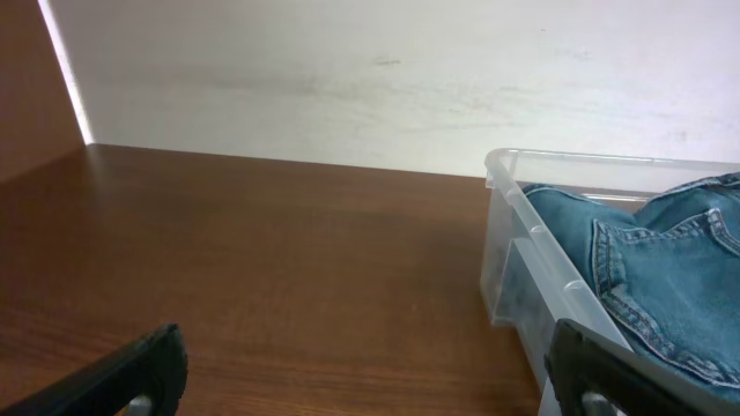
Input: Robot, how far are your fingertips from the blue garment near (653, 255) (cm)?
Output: about 27.0 cm
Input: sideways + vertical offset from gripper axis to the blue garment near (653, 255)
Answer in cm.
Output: 20.5 cm right, 7.7 cm down
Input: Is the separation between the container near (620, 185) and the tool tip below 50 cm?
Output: yes
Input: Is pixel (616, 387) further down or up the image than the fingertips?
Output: down
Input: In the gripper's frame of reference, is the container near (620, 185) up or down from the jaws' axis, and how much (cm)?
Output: 5.9 cm down
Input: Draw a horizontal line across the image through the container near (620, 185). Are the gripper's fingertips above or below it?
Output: below
